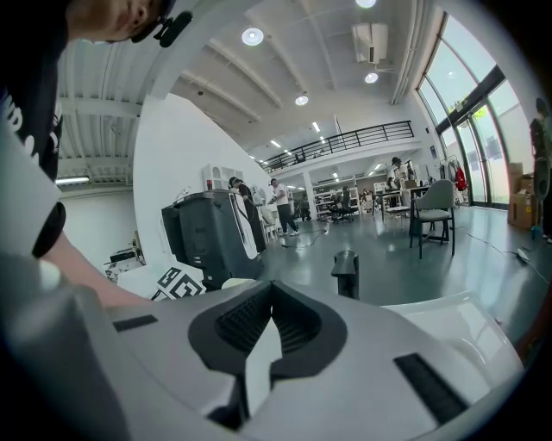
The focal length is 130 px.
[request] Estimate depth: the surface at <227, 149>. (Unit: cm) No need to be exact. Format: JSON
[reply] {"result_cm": 297}
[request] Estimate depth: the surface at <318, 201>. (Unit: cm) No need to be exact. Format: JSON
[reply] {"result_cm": 572}
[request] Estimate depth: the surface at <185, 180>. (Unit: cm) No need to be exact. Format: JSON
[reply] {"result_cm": 197}
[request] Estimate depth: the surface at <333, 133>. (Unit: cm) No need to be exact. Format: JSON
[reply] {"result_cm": 645}
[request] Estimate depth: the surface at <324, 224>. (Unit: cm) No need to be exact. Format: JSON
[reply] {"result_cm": 403}
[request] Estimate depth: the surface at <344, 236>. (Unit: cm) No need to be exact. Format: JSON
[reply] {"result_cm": 240}
